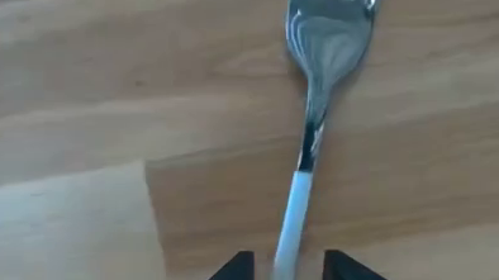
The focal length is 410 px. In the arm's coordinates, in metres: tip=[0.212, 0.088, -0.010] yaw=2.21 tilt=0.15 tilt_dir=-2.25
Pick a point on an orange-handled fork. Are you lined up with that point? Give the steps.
Orange-handled fork: pixel (313, 95)
Going straight down, the gripper lands at: (292, 257)
Gap right in the image ≈ 0.006 m
Gap up in the image ≈ 0.044 m
Image right, in the arm's axes = (cos(yaw), sin(yaw)) = (cos(2.21), sin(2.21)) = (-0.597, 0.803)
Image up, in the arm's axes = (-sin(yaw), cos(yaw)) = (-0.803, -0.597)
Move = gap right * image right + gap up * image up = 0.006 * (-0.597, 0.803) + 0.044 * (-0.803, -0.597) = (-0.039, -0.021) m
Goal = tip + move = (0.212, 0.088) + (-0.039, -0.021) = (0.173, 0.067) m
Distance to move = sqrt((-0.039)^2 + (-0.021)^2) = 0.044 m
Lined up (within 0.02 m)? 0.044 >= 0.02, so no
